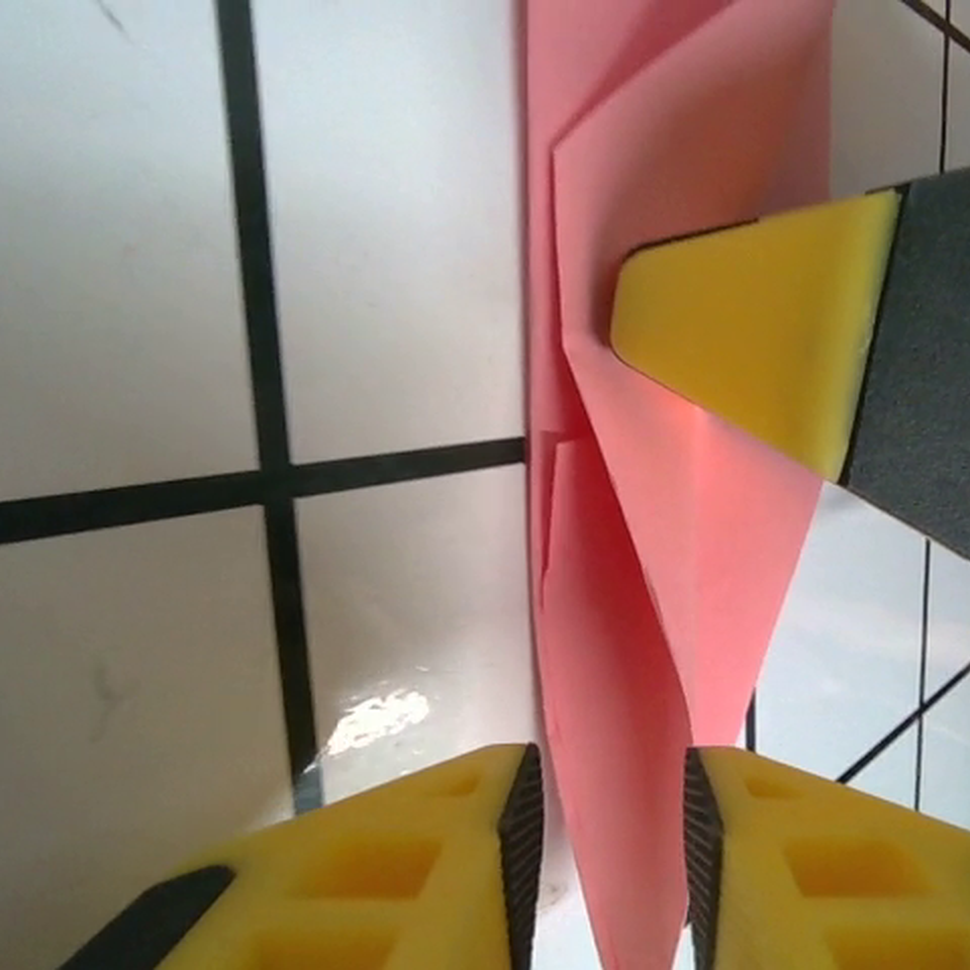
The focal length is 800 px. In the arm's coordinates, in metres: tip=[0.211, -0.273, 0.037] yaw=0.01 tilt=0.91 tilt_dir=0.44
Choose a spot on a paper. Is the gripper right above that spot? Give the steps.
Paper: pixel (675, 110)
Going straight down, the gripper lands at: (452, 715)
Error right in the picture ≈ 0.046 m
Error up in the picture ≈ 0.092 m
Picture right, in the arm's axes = (cos(yaw), sin(yaw)) = (cos(0.01), sin(0.01)) = (1.000, 0.010)
Picture up, in the arm's axes = (-sin(yaw), cos(yaw)) = (-0.010, 1.000)
Move = error right · picture right + error up · picture up = 0.046 · (1.000, 0.010) + 0.092 · (-0.010, 1.000) = (0.045, 0.092) m
New position = tip + move = (0.211, -0.273) + (0.045, 0.092) = (0.256, -0.181) m
Distance to move = √(0.045² + 0.092²) = 0.102 m
Lined up (within 0.02 m)? 0.102 ≥ 0.02, so no
